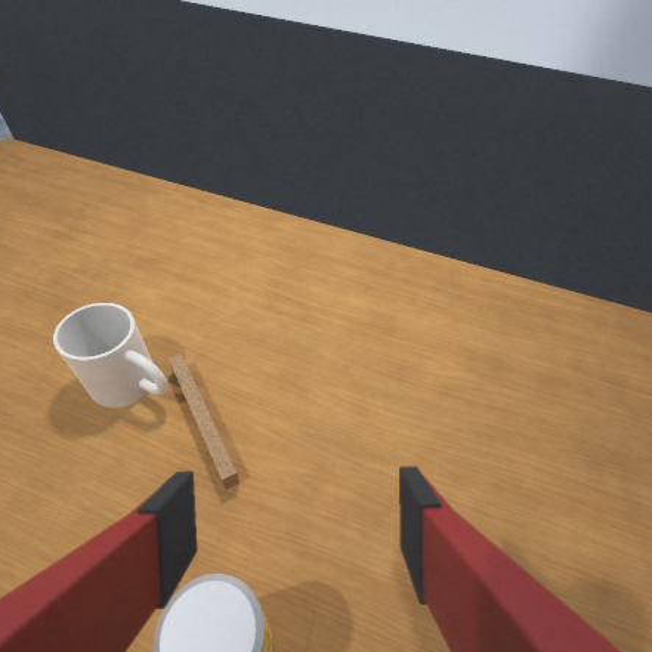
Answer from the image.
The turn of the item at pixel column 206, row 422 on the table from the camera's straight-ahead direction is 35°.
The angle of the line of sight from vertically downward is 42°.
